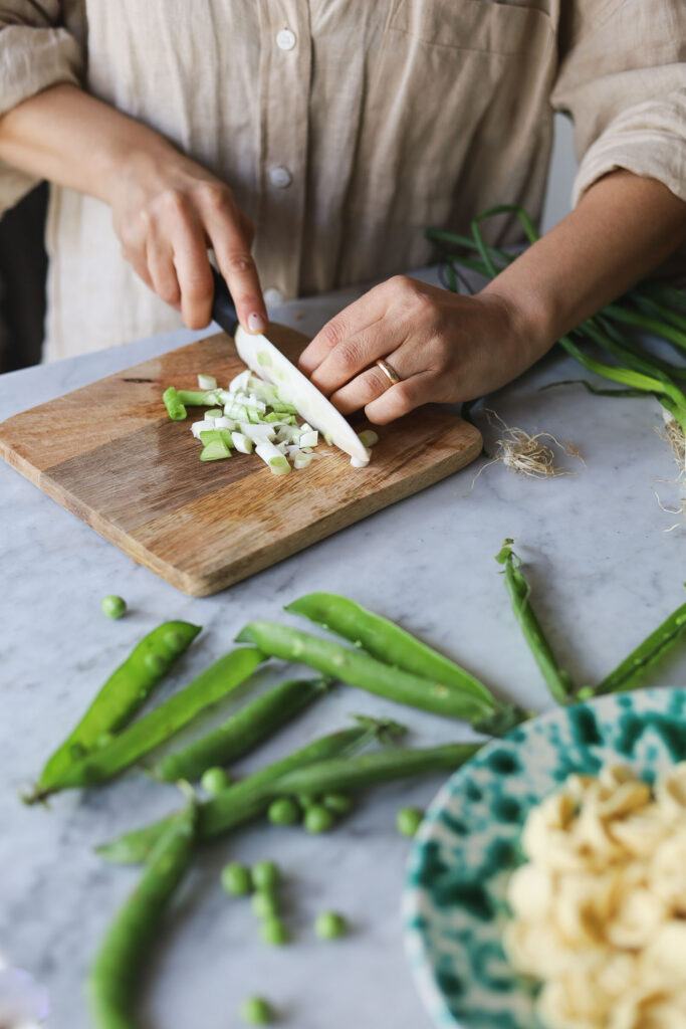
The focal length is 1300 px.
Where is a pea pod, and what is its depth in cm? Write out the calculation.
Location: (247, 794)
Opposite edges: (107, 859), (395, 724)
Apparent span = √((395 − 107)² + (859 − 724)²) = 318 px
Real span ≈ 12.2 cm
Distance = focal length × real span ÷ apparent span = 1300 × 12.2 ÷ 318 = 49.9 cm
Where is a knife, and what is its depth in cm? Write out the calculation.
Location: (286, 377)
Opposite edges: (212, 269), (367, 463)
Apparent span = √((367 − 212)² + (463 − 269)²) = 248 px
Real span ≈ 13.3 cm
Distance = focal length × real span ÷ apparent span = 1300 × 13.3 ÷ 248 = 69.7 cm
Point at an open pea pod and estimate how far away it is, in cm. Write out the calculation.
Location: (122, 695)
Opposite edges: (39, 788), (187, 622)
Apparent span = √((187 − 39)² + (788 − 622)²) = 222 px
Real span ≈ 9.3 cm
Distance = focal length × real span ÷ apparent span = 1300 × 9.3 ÷ 222 = 54.5 cm
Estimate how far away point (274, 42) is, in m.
0.76
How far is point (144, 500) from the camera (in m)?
0.64
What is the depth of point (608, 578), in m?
0.61
